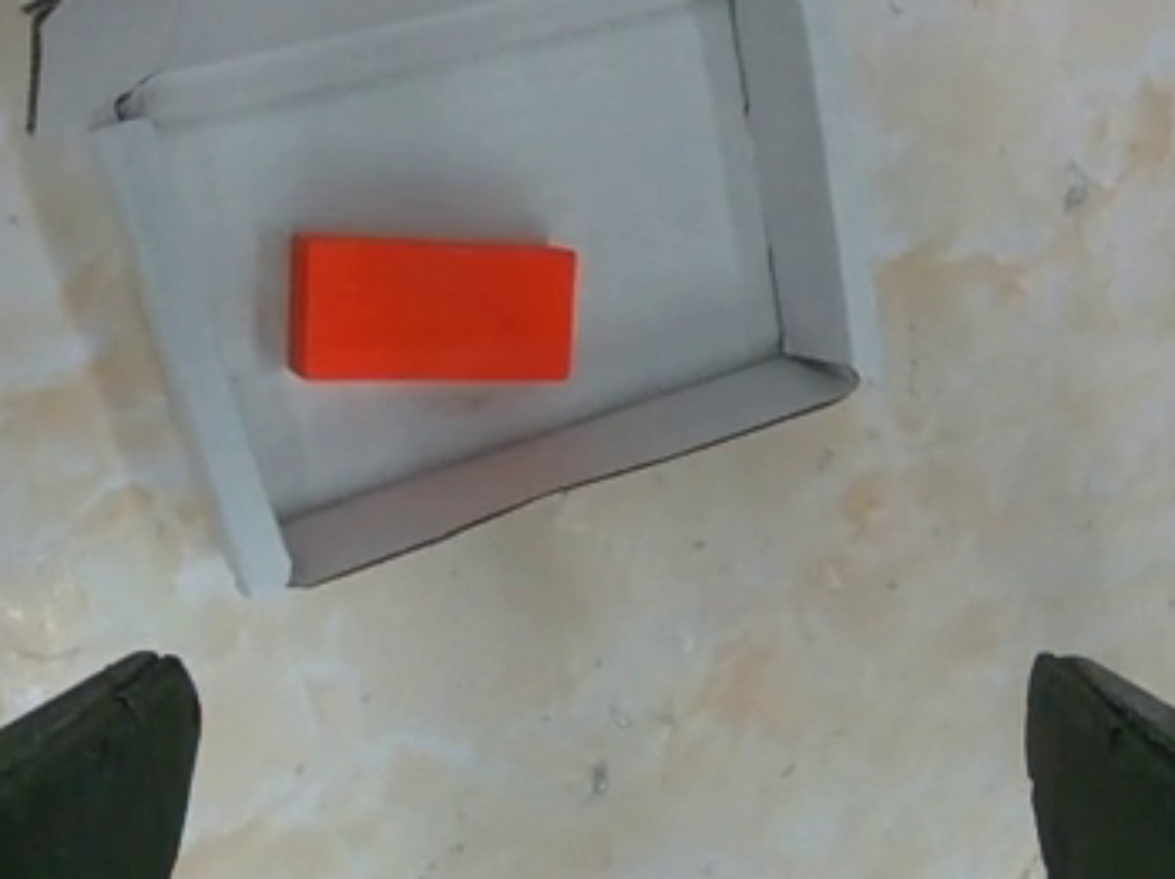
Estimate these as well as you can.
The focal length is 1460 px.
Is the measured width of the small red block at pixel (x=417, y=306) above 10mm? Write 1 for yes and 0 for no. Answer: 1
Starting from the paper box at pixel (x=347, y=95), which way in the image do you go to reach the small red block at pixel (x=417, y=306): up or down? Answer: down
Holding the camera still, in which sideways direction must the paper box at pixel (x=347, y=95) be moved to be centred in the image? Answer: right
